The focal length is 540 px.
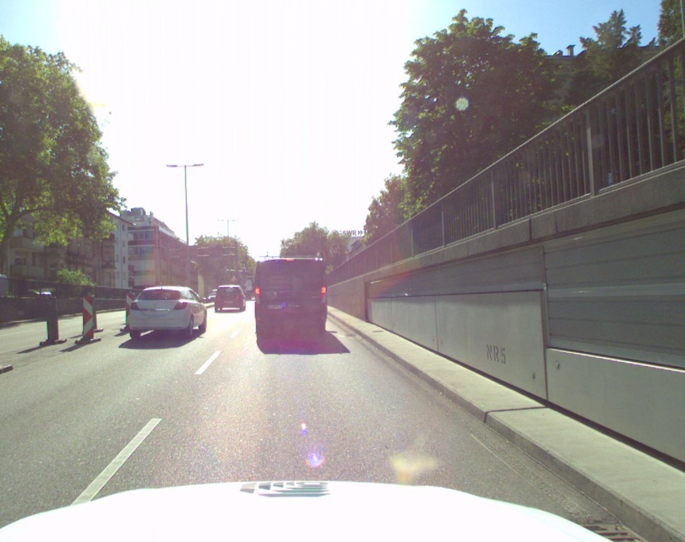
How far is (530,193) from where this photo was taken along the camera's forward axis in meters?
6.87

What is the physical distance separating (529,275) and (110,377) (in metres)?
6.40

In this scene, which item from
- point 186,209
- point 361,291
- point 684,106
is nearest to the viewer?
point 684,106

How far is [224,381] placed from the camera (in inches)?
322

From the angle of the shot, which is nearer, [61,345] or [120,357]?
[120,357]

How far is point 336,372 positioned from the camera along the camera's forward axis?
8.99 m

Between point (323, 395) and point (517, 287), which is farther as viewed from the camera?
point (323, 395)

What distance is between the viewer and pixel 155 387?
7608 mm

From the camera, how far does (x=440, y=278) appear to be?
976 centimetres

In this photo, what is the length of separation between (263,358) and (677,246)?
25.4 ft

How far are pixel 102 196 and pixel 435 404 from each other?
44322 millimetres

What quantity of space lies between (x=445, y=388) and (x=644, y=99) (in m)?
4.03

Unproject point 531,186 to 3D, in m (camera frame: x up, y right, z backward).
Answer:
(0.99, 2.21, -6.79)

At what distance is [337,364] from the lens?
32.3 feet

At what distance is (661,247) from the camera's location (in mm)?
4227

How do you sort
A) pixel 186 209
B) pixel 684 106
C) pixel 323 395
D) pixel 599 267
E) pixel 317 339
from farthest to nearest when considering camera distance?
pixel 186 209, pixel 317 339, pixel 323 395, pixel 599 267, pixel 684 106

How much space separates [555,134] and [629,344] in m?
2.58

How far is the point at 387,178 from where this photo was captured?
60006mm

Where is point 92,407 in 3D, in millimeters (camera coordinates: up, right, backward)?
(-1655, -3077, -6264)

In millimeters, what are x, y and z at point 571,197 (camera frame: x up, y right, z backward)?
(737, 2302, -5876)

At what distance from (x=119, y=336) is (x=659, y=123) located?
13730mm

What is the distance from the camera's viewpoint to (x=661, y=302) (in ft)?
14.0

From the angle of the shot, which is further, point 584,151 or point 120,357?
point 120,357
